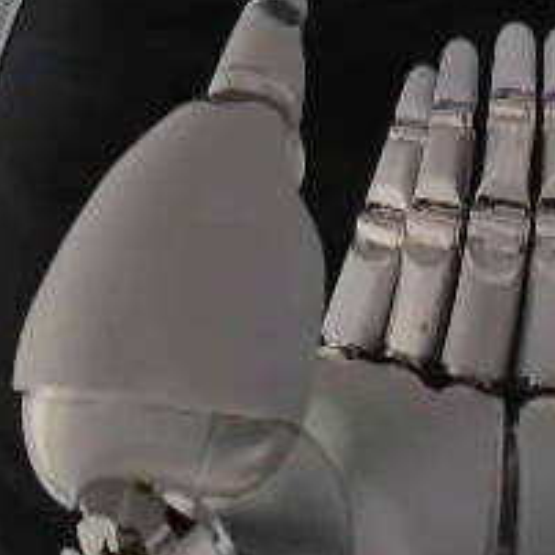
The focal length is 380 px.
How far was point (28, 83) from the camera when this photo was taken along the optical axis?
1169 millimetres

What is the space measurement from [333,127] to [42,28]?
4.237ft

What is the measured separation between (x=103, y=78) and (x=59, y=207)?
326 mm

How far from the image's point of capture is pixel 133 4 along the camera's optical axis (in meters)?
0.950

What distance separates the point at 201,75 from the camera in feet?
2.618

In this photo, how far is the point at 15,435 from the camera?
0.993 metres

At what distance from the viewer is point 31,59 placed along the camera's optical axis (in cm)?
119.0

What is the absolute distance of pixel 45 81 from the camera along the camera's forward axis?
1.114 metres

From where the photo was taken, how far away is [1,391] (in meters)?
1.053

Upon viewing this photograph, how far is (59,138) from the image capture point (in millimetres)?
1026

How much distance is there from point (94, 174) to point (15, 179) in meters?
0.476

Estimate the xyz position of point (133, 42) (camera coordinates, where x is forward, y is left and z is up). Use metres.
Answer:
(0.928, 0.422, 0.507)

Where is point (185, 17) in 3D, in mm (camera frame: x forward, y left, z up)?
(848, 248, 519)

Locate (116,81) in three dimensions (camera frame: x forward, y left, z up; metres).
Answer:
(0.935, 0.460, 0.414)

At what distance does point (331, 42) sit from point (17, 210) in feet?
3.544

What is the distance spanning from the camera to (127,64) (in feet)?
3.034
